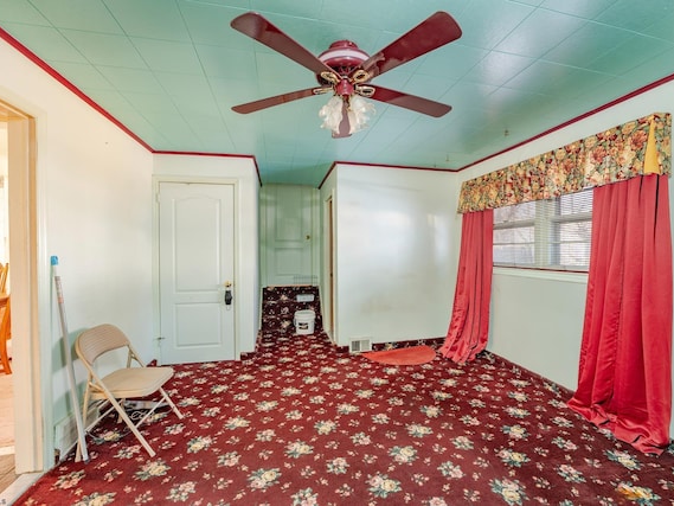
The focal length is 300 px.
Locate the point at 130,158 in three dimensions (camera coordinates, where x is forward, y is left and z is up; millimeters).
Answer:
(2956, 1954, 903)

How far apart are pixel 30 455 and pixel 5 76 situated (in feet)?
6.87

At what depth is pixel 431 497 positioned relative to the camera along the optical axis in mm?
1552

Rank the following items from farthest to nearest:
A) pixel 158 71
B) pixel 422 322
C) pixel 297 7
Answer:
pixel 422 322 → pixel 158 71 → pixel 297 7

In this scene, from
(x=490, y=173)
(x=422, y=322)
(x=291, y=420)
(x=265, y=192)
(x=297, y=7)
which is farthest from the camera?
(x=265, y=192)

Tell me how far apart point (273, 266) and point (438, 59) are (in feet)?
14.2

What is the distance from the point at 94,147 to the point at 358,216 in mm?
2597

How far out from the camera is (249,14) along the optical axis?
3.00 ft

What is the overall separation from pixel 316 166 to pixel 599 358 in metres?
3.54

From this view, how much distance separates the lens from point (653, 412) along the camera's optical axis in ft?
6.00

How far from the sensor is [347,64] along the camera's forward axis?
1346 millimetres

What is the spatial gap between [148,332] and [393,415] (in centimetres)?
269

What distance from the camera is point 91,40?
163 centimetres

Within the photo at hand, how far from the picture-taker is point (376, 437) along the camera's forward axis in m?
2.06

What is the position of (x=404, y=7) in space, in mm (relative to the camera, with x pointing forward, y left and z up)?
(1321, -306, 1093)

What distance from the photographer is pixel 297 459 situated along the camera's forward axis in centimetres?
188

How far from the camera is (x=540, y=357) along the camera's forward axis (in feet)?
9.35

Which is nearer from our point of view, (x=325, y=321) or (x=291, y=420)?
(x=291, y=420)

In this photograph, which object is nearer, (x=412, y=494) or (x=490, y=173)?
(x=412, y=494)

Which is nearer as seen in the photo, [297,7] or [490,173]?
[297,7]

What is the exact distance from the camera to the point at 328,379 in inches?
119

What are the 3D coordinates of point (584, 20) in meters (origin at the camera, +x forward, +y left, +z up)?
(1.36, -1.17, 1.09)

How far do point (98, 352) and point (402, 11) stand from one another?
9.17ft
